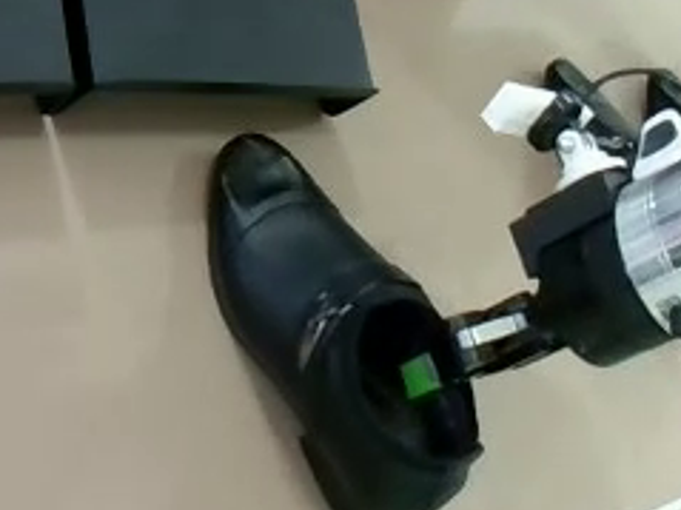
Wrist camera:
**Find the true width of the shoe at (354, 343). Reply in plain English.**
Just about 0.102 m.

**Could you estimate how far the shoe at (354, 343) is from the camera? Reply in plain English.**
Roughly 0.567 m from the viewpoint.

